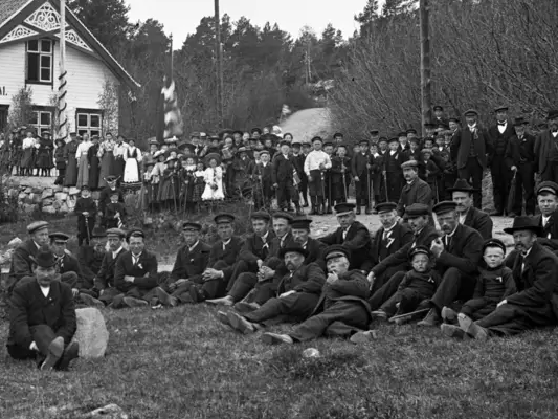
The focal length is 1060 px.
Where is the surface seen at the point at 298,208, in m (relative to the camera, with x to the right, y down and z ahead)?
(0.42, -0.02, 22.95)

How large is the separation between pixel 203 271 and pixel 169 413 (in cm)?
728

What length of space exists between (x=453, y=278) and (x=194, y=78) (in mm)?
45670

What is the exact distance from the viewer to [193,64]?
64099 mm

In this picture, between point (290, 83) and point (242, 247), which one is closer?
point (242, 247)

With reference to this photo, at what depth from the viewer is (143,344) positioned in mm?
11752

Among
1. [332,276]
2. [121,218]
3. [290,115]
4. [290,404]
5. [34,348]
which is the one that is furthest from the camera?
[290,115]

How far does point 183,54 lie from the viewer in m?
74.2

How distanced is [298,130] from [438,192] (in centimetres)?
3911

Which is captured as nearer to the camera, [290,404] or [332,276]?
[290,404]

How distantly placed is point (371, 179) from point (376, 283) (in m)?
9.27

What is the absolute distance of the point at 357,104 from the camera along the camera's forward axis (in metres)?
37.7

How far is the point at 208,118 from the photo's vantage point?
169 ft

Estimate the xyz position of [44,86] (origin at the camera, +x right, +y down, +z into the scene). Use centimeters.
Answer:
(-806, -422, 3592)

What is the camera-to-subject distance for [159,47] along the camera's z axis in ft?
226

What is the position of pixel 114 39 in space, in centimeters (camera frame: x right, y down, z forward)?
(-897, -930, 5731)

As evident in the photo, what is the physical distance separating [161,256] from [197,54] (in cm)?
5633

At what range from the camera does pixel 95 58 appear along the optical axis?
37.2 meters

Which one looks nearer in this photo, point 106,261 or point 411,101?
point 106,261

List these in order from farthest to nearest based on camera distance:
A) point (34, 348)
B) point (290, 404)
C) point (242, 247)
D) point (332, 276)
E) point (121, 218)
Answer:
1. point (121, 218)
2. point (242, 247)
3. point (332, 276)
4. point (34, 348)
5. point (290, 404)

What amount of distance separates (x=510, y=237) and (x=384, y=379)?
27.3ft

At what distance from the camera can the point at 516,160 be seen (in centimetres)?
1999

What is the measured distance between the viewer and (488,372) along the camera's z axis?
9.31 m
